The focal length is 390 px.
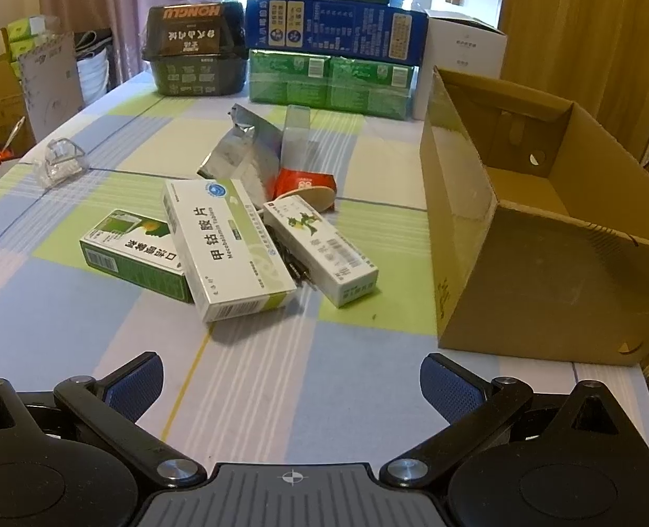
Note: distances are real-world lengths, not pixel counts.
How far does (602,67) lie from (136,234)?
0.921 meters

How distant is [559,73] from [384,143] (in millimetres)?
493

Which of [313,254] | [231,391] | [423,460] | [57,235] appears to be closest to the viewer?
[423,460]

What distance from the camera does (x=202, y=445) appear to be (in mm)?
208

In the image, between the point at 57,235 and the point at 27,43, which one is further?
the point at 27,43

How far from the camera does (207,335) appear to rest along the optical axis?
0.269 m

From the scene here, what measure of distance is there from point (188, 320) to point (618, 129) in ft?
3.204

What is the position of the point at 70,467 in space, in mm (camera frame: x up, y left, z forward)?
(-34, 41, 48)

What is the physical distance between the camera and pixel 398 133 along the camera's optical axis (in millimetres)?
558

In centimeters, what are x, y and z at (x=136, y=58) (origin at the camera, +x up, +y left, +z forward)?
(89.7, 79.6, 139.4)

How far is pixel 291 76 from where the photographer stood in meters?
0.560

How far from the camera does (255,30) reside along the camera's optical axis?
1.716ft

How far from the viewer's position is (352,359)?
0.267 metres

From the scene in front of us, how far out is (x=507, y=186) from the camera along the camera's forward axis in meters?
0.471

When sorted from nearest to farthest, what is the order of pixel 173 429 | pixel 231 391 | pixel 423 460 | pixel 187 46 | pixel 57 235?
1. pixel 423 460
2. pixel 173 429
3. pixel 231 391
4. pixel 57 235
5. pixel 187 46

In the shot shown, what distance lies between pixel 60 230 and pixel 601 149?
601 mm

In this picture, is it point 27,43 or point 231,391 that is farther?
point 27,43

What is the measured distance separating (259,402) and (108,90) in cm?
172.4

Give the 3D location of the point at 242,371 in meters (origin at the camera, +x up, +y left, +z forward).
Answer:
(-0.072, 0.053, 0.250)

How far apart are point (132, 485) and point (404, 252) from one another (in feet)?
1.083

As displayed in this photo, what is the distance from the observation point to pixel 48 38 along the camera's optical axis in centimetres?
97.8

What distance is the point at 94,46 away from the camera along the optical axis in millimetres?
1171

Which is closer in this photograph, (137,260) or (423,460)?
(423,460)
